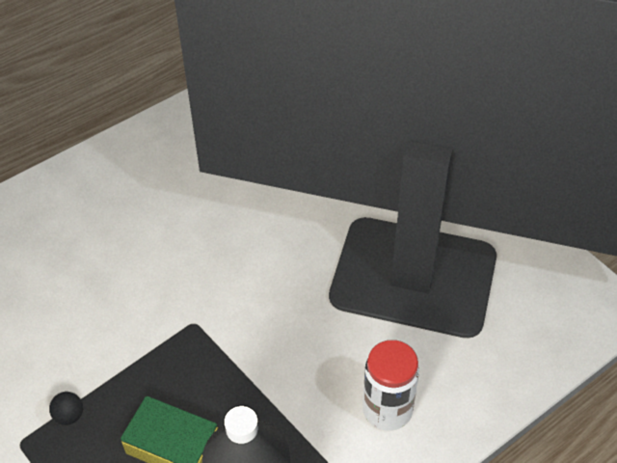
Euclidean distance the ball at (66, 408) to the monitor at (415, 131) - 0.56 m
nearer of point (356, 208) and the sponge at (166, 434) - The sponge at (166, 434)
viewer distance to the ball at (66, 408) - 1.22 m
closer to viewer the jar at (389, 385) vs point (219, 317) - The jar at (389, 385)
